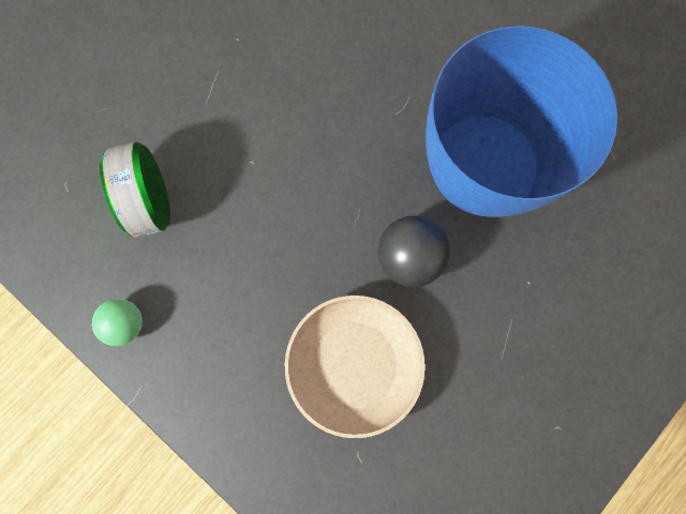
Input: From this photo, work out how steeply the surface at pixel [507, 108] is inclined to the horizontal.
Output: 74°
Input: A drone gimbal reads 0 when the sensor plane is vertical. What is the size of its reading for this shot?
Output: 80°
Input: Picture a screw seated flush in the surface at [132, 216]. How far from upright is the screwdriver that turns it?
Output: 52°
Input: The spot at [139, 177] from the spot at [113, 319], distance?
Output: 13.0 centimeters
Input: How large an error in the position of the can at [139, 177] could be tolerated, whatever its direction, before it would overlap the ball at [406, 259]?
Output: 19.9 centimeters
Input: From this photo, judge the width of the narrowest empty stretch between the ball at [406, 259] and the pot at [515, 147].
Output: 2.6 centimeters
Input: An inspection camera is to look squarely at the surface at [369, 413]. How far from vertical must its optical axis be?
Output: 32°
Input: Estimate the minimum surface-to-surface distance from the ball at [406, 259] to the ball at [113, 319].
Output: 22.8 centimeters
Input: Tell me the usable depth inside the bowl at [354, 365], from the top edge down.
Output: 2.7 centimeters
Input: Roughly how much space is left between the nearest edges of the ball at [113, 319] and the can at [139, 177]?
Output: 5.8 centimeters
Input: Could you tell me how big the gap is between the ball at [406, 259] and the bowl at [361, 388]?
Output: 2.2 centimeters
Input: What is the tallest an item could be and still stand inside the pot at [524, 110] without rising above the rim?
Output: 12.6 centimeters
